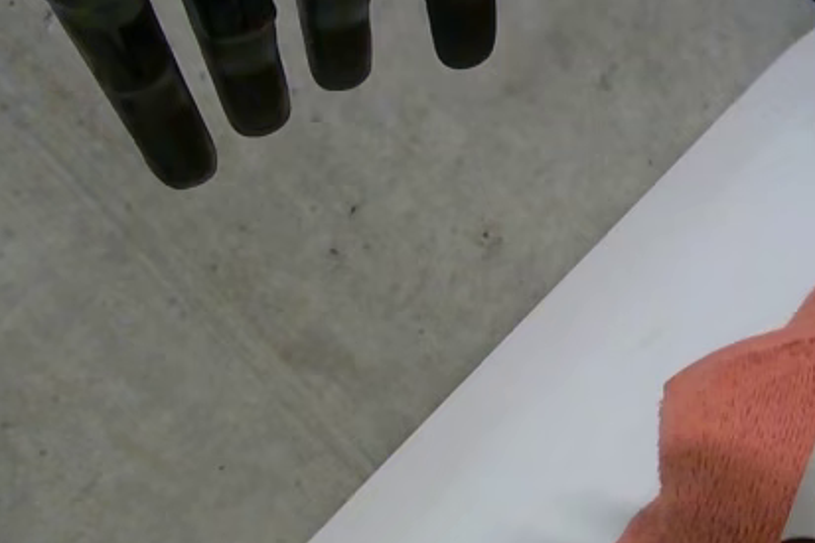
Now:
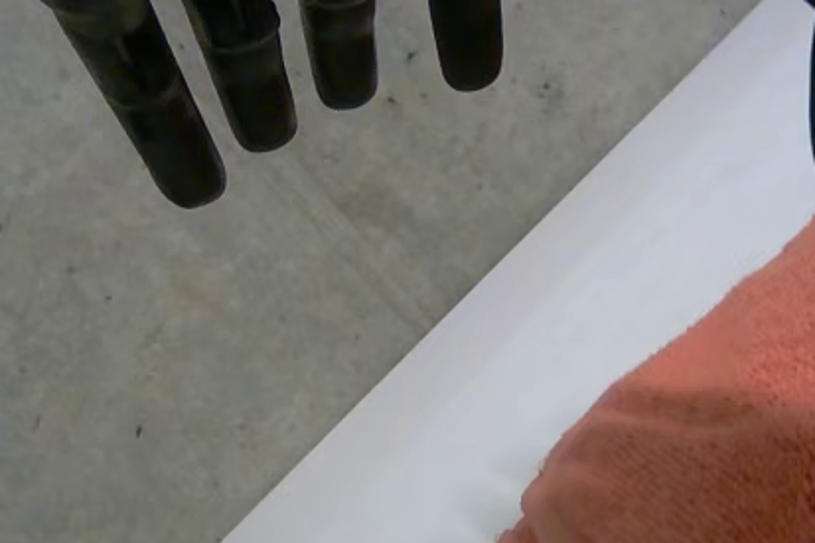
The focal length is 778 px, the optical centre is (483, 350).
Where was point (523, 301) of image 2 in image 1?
[460, 455]
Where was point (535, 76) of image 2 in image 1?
[475, 225]
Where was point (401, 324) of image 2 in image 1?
[343, 470]
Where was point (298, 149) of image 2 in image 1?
[241, 298]
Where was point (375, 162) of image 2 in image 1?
[318, 311]
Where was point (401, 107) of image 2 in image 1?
[344, 258]
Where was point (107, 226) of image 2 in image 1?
[45, 380]
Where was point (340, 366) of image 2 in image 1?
[280, 514]
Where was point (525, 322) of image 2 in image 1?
[460, 482]
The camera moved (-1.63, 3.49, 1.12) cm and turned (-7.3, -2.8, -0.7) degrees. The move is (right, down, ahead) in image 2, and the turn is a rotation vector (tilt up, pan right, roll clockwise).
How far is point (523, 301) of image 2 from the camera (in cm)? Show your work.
Match in image 1: (460, 455)
Lens distortion: small
Corrected for the turn = (460, 455) rotated by (7.3, 2.8, 0.7) degrees = (497, 355)
Parallax in y = 355 − 301 = 54 px
Pixels from centre = 355 − 350 = 5 px
Depth = (focal length × move down − pixels from centre × move ahead) / parallax = (778 × 3.49 − 5 × 1.12) / 54 = (2715.22 − 5.6) / 54 = 2709.62 / 54 = 50.2 cm
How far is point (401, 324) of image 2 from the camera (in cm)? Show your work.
Match in image 1: (343, 470)
Lens distortion: small
Corrected for the turn = (343, 470) rotated by (7.3, 2.8, 0.7) degrees = (383, 368)
Parallax in y = 368 − 324 = 44 px
Pixels from centre = 368 − 350 = 18 px
Depth = (focal length × move down − pixels from centre × move ahead) / parallax = (778 × 3.49 − 18 × 1.12) / 44 = (2715.22 − 20.16) / 44 = 2695.06 / 44 = 61.3 cm
